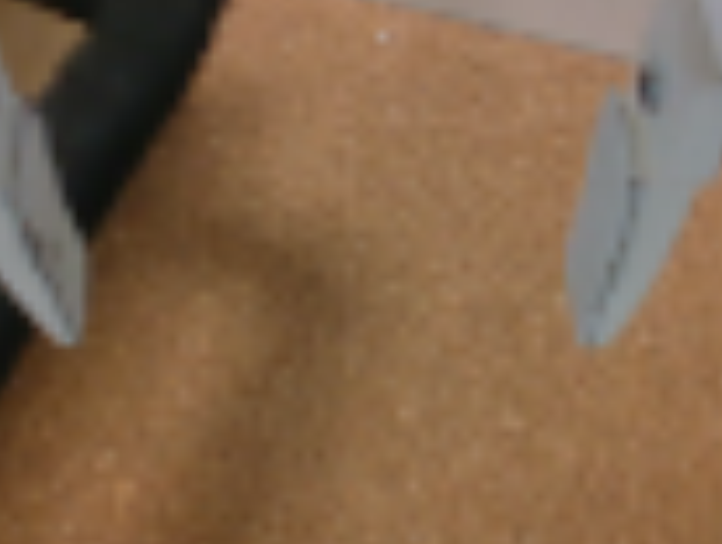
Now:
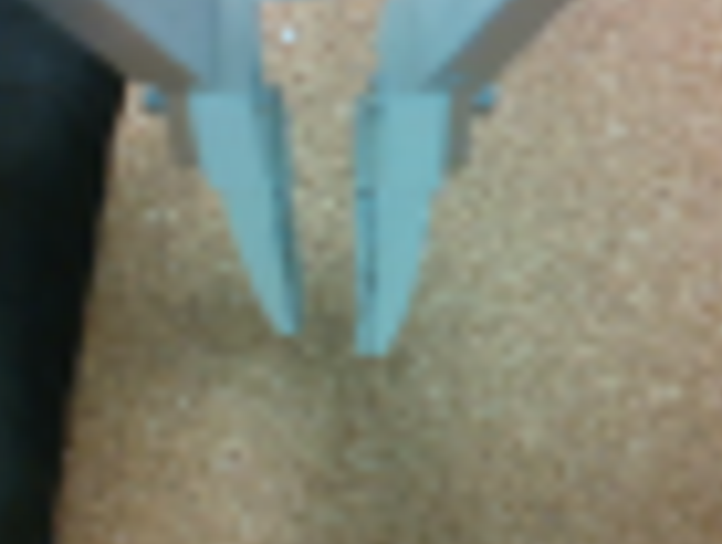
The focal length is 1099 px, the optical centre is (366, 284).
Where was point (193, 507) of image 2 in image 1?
[150, 371]
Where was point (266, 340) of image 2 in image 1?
[254, 273]
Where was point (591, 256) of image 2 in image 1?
[515, 308]
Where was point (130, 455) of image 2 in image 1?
[123, 316]
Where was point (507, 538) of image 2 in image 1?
[351, 484]
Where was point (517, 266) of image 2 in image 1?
[458, 294]
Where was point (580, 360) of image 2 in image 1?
[466, 382]
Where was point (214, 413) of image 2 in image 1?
[193, 311]
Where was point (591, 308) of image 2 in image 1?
[494, 347]
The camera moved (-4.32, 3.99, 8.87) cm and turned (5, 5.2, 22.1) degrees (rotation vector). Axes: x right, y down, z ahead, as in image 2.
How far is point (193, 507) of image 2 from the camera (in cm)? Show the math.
Match in image 1: (150, 371)
Lens distortion: small
Corrected for the turn = (150, 371) rotated by (-5, -5.2, -22.1) degrees = (112, 566)
Parallax in x = 112 − 193 = -81 px
Pixels from centre = 112 − 366 = -254 px
Depth = (focal length × move right − pixels from centre × move ahead) / parallax = (1099 × (-4.32) − (-254) × 8.87) / (-81) = (-4747.68 − (-2252.98)) / (-81) = -2494.7 / (-81) = 30.8 cm
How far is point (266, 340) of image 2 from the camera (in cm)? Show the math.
Match in image 1: (254, 273)
Lens distortion: small
Corrected for the turn = (254, 273) rotated by (-5, -5.2, -22.1) degrees = (176, 430)
Parallax in x = 176 − 266 = -90 px
Pixels from centre = 176 − 366 = -190 px
Depth = (focal length × move right − pixels from centre × move ahead) / parallax = (1099 × (-4.32) − (-190) × 8.87) / (-90) = (-4747.68 − (-1685.3)) / (-90) = -3062.38 / (-90) = 34.0 cm
